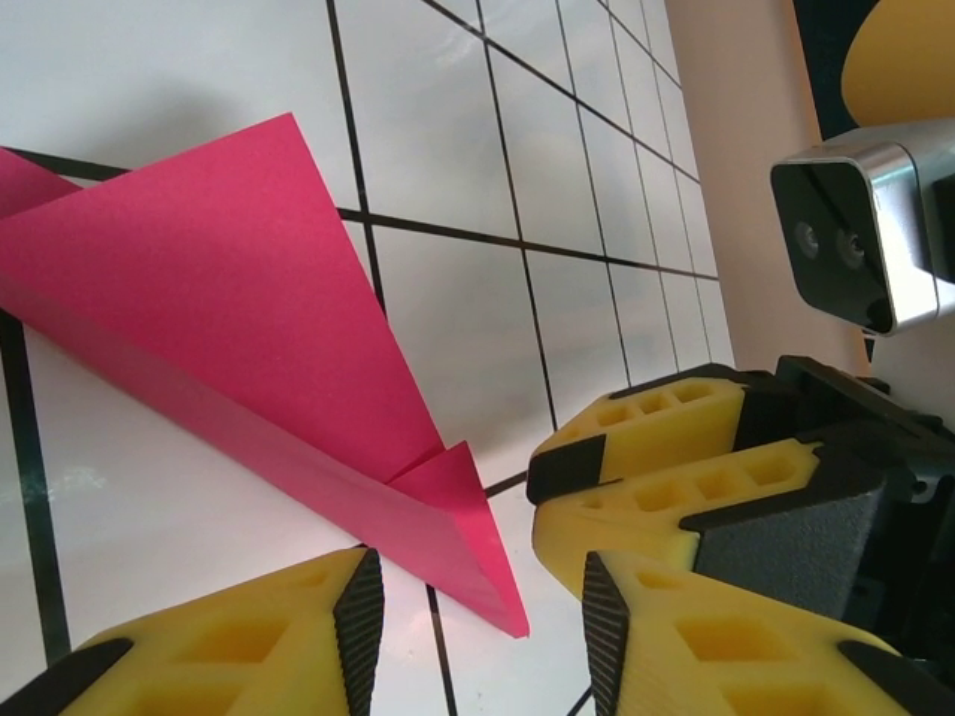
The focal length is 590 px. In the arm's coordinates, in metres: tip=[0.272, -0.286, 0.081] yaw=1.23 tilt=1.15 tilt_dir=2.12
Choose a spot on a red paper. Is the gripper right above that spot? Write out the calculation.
Red paper: at (200, 276)
Spot straight below the gripper: (222, 570)
Offset right in the picture ~ -0.024 m
Offset up in the picture ~ 0.059 m
Picture right, in the arm's axes = (cos(yaw), sin(yaw)) = (cos(1.23), sin(1.23)) = (0.334, 0.942)
Picture up, in the arm's axes = (-sin(yaw), cos(yaw)) = (-0.942, 0.334)
Move = offset right * picture right + offset up * picture up = -0.024 * (0.334, 0.942) + 0.059 * (-0.942, 0.334) = (-0.064, -0.003) m
Goal = tip + move = (0.272, -0.286) + (-0.064, -0.003) = (0.208, -0.289) m
Length of the move = sqrt((-0.064)**2 + (-0.003)**2) = 0.064 m
Lined up (within 0.02 m)? 0.064 >= 0.02, so no
